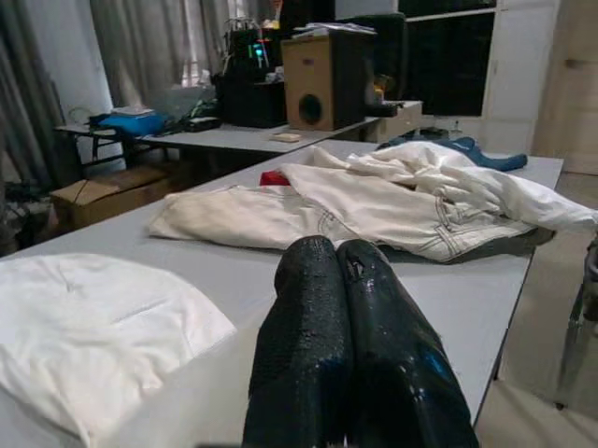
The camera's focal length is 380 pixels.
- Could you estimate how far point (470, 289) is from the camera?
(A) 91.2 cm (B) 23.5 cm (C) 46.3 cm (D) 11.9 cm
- C
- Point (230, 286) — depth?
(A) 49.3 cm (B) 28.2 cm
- A
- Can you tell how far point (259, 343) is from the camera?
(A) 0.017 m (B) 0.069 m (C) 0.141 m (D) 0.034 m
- B
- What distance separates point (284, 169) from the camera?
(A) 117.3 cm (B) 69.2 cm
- B
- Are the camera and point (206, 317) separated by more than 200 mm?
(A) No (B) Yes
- B
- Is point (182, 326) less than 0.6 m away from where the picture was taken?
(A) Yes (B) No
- A
